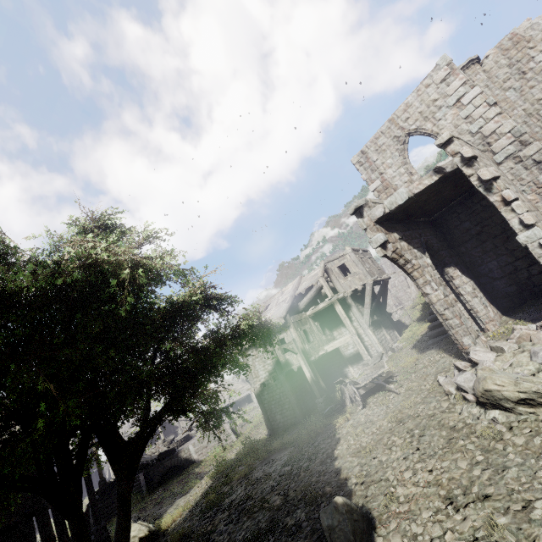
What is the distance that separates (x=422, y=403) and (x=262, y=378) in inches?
471

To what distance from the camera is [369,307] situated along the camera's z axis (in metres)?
19.5

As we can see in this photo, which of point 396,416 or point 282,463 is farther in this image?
point 282,463

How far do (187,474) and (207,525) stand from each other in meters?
14.7

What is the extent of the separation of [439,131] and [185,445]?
1316 inches

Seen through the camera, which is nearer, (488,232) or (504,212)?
(504,212)

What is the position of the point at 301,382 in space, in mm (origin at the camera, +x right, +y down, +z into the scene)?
(2151, 7750, 18859)

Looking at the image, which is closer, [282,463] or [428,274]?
[428,274]

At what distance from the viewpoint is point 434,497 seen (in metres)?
5.07

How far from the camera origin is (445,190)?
1038 cm

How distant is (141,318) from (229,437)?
24447 millimetres

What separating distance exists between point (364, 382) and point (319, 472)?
4.36m

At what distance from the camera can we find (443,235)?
516 inches

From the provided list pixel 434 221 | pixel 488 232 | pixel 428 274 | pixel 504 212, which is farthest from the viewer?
pixel 434 221

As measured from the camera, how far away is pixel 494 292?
12.2m

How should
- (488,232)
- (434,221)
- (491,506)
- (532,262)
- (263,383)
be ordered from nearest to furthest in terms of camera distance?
(491,506) → (532,262) → (488,232) → (434,221) → (263,383)

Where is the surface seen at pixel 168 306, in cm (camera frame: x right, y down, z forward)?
(-280, 96, 744)

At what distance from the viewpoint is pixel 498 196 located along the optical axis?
8.08 metres

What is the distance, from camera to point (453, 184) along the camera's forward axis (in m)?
10.2

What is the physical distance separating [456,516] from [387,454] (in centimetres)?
302

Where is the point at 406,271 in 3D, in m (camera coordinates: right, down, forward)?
(4.98, 0.02, 9.98)

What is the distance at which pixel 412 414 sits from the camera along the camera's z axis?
27.9ft

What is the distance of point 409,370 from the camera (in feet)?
42.1
